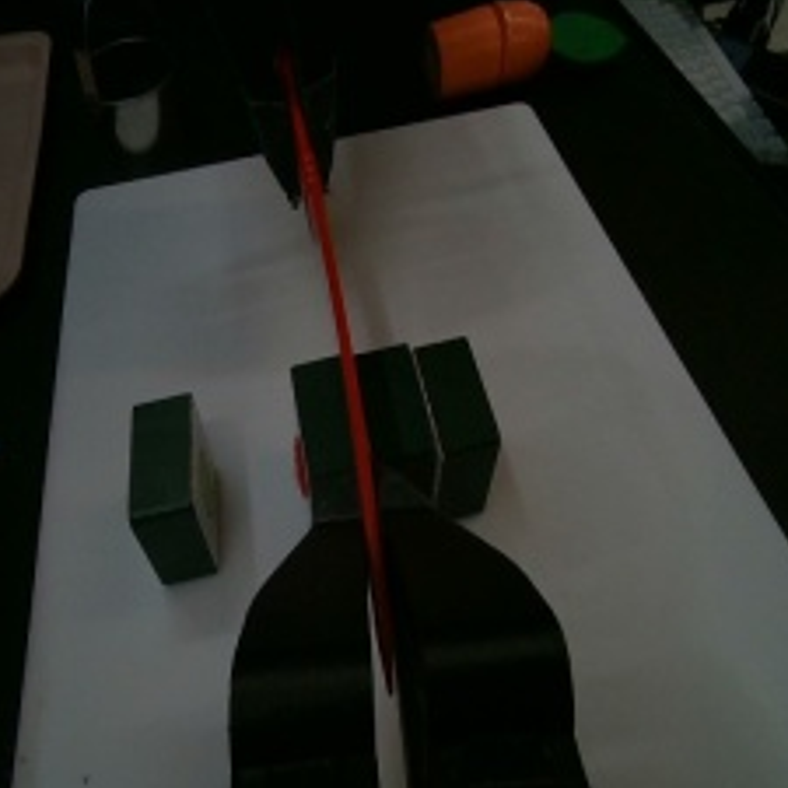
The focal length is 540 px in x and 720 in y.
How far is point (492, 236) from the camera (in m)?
0.290
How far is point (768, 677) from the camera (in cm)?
17.7
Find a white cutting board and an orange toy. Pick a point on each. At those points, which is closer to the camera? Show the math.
White cutting board: at (576, 351), depth ≈ 24.9 cm
Orange toy: at (492, 36), depth ≈ 34.1 cm
Comparison: 24.9 < 34.1
Answer: white cutting board
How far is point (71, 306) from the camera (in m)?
0.274
